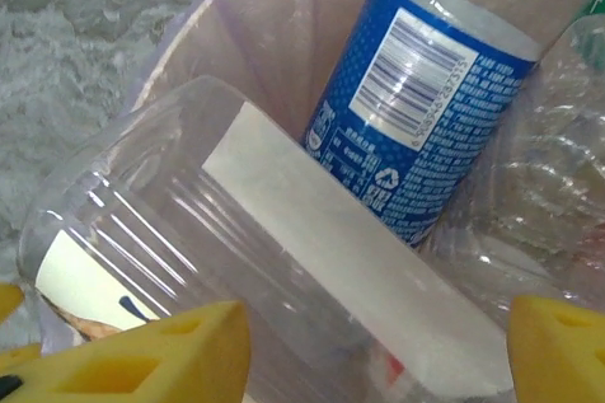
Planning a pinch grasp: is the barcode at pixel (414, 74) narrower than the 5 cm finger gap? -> Yes.
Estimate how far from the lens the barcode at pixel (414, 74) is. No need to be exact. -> 13 cm.
